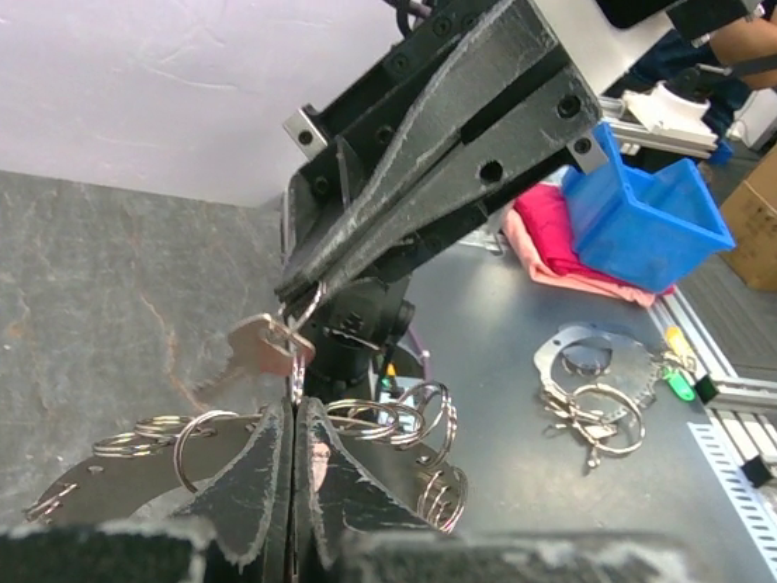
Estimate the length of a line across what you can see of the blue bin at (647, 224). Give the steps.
True span ≈ 23.9 cm
Opposite edges: (564, 181), (725, 251)
Span in the image = √((725 - 564)² + (251 - 181)²) = 176 px
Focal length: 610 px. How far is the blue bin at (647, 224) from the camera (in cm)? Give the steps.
Distance = focal length × true span / span in the image = 610 × 23.9 / 176 = 82.8 cm
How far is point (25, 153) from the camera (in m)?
0.772
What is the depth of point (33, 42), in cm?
67.5
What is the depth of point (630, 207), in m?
0.743
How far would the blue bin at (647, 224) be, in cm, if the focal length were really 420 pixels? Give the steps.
Distance = focal length × true span / span in the image = 420 × 23.9 / 176 = 57.0 cm
